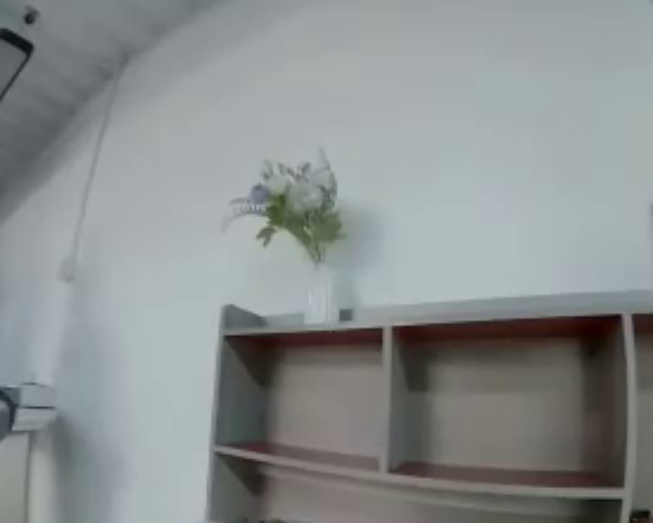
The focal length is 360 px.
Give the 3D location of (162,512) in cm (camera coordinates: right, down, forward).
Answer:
(-37.2, 58.7, 64.9)

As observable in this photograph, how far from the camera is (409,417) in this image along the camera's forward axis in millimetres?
536

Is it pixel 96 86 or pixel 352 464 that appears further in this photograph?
pixel 96 86

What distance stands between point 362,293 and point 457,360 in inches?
9.13

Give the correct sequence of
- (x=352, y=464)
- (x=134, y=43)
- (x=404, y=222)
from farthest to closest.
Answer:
1. (x=134, y=43)
2. (x=404, y=222)
3. (x=352, y=464)

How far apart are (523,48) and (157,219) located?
110.3 cm

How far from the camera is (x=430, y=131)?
0.802m

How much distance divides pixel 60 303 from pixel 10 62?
4.500 ft

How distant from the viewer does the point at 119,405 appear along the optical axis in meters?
0.843

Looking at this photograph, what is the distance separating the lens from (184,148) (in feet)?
3.896

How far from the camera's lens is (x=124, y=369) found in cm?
89.0

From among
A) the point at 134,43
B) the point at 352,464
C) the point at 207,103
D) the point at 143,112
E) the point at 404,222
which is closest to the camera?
the point at 352,464

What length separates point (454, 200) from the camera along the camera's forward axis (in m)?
0.716

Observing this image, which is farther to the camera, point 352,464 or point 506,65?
point 506,65

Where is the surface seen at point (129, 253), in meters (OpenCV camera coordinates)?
(-0.657, -0.048, 1.099)

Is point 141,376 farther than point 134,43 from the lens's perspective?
No

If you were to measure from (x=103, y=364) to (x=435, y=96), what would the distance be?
3.873ft

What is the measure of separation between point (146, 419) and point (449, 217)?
858 millimetres

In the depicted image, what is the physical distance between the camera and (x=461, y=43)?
0.861m

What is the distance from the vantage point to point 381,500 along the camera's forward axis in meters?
0.477

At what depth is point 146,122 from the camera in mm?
1423

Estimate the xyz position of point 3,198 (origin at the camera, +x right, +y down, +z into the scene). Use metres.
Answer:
(-2.734, -0.698, 2.385)

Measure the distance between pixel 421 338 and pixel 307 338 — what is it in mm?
202
